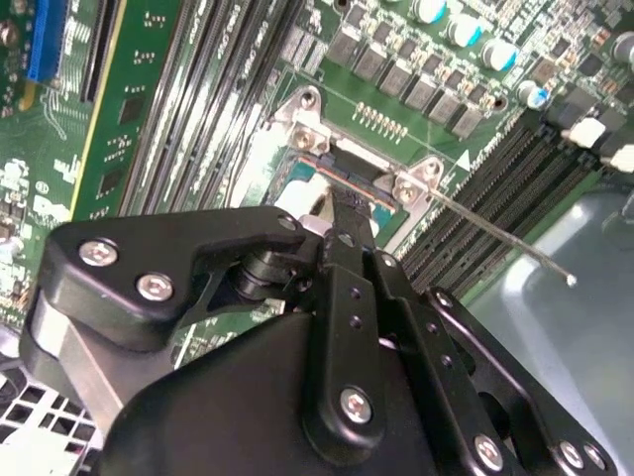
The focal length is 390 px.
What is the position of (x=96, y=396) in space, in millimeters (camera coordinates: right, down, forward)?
(-35, 25, 62)

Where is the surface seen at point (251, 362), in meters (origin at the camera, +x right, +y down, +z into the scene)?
(-0.011, 0.022, 0.067)

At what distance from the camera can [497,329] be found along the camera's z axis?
177 mm

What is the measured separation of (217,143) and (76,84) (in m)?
0.054

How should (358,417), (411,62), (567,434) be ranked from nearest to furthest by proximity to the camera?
(358,417) < (567,434) < (411,62)

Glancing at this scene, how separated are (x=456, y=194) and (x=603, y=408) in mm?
89

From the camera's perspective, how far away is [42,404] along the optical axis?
0.251 m

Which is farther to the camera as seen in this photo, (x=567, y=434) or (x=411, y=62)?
(x=411, y=62)

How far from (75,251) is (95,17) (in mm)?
104

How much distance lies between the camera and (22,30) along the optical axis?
0.117 metres

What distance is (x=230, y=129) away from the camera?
0.149m

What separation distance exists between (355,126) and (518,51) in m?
0.060

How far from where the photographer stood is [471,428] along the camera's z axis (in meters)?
0.069

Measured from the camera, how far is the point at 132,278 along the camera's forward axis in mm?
67

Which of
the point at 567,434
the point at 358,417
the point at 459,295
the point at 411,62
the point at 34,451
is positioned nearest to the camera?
the point at 358,417

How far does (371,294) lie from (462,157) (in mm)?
86

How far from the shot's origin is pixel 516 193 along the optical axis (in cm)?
16.0

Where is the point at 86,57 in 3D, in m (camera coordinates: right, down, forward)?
(-0.080, -0.063, 0.136)

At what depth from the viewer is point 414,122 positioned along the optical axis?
0.480 feet

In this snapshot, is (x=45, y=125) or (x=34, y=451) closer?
(x=45, y=125)

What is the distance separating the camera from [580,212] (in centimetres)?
16.5
